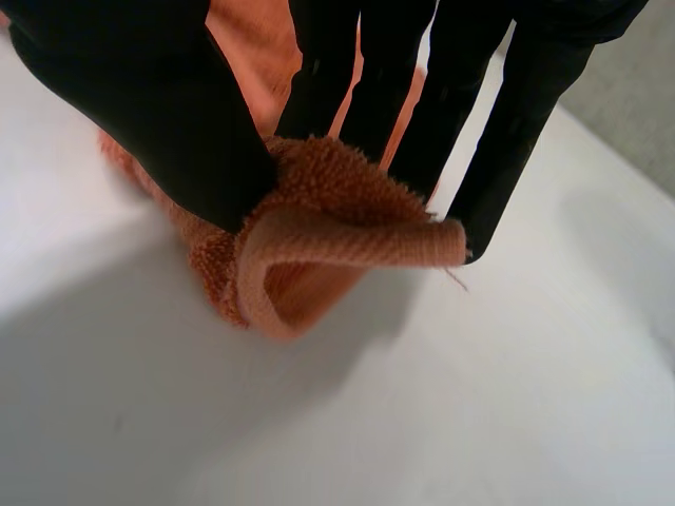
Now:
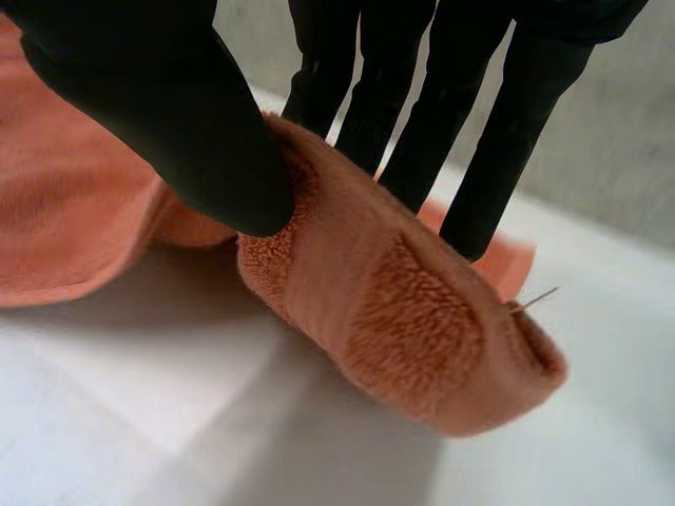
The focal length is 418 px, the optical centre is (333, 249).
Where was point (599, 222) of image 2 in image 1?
[647, 173]
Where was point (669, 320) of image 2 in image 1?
out of view
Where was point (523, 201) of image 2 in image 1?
[583, 131]
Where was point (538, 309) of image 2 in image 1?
[581, 217]
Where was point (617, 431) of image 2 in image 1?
[628, 317]
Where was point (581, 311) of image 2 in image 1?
[616, 232]
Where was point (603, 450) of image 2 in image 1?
[615, 324]
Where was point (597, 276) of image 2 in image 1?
[635, 212]
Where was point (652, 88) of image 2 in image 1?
out of view
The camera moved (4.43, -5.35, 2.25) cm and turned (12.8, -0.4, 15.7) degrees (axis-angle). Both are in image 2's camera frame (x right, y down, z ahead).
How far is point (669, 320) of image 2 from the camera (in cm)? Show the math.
Same point in image 1: out of view, so can't triangulate
Depth by eye ≈ 35.2 cm
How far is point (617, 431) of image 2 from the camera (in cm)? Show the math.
Same point in image 1: (628, 317)
Lens distortion: small
With the camera's turn undone = (628, 317) rotated by (-12.8, 0.4, -15.7) degrees = (665, 328)
Shift in y = 328 − 431 = -103 px
Pixels from centre = 328 − 249 = 79 px
Depth = (focal length × move down − pixels from centre × move ahead) / shift = (418 × (-5.35) − 79 × 2.25) / (-103) = (-2236.3 − 177.75) / (-103) = -2414.05 / (-103) = 23.4 cm
